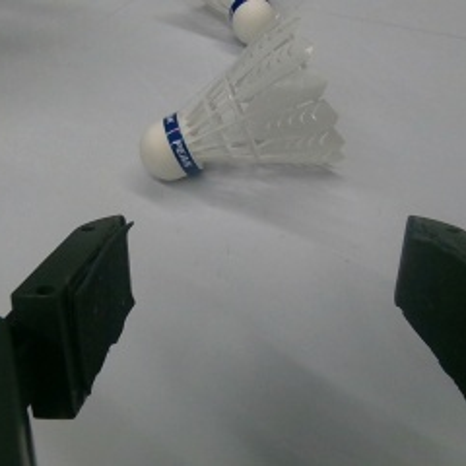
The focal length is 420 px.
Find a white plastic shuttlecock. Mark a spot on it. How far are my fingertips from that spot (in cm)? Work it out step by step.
Where the fingertips would meet: at (263, 257), depth ≈ 11.2 cm
White plastic shuttlecock: at (261, 117), depth ≈ 15.3 cm
Ahead = object depth - fingertip depth = 15.3 - 11.2 = 4.1 cm
Right of the fingertips ≈ 0.2 cm
Down from the fingertips ≈ -4.8 cm
Total distance = √(ahead² + right² + down²) = √(4.1² + 0.2² + (-4.8)²) = 6.3 cm
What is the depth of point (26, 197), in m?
0.187
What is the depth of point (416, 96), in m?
0.210
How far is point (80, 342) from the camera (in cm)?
7.3
